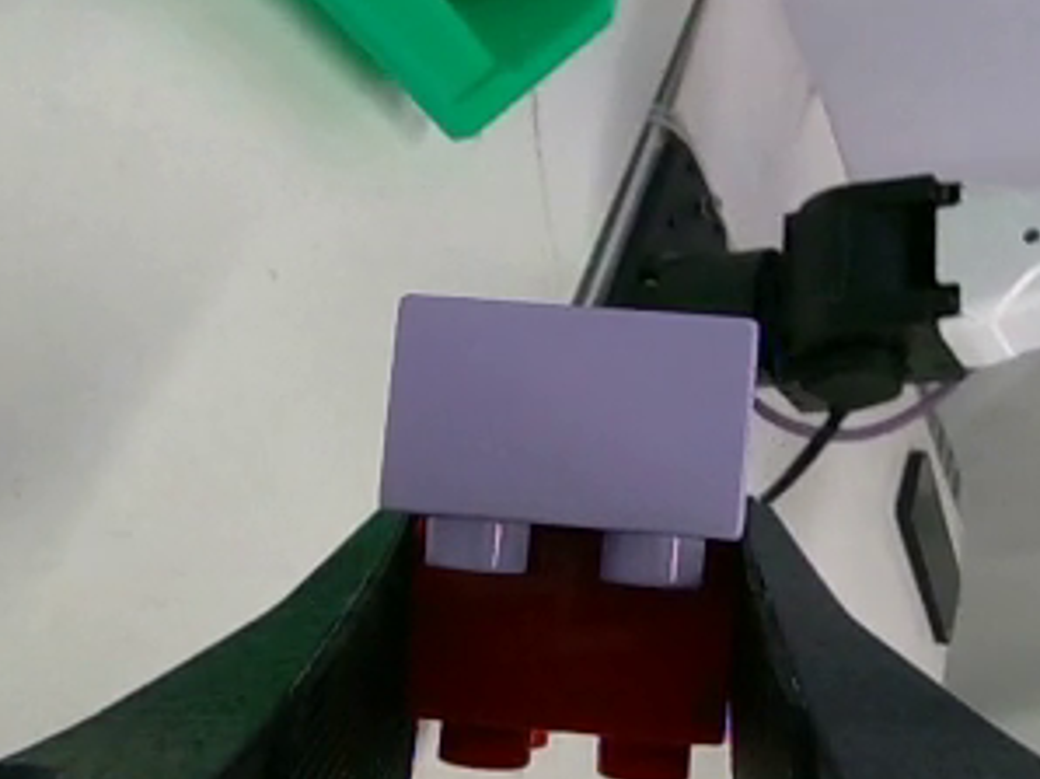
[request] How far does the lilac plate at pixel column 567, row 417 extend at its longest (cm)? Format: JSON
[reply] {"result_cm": 3.0}
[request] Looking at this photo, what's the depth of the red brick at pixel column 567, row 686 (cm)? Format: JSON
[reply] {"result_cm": 12.1}
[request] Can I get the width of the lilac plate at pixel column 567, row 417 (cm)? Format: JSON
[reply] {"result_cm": 1.8}
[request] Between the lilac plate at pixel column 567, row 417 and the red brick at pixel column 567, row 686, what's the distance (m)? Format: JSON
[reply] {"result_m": 0.025}
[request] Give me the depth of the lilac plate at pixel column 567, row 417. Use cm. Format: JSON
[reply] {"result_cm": 11.5}
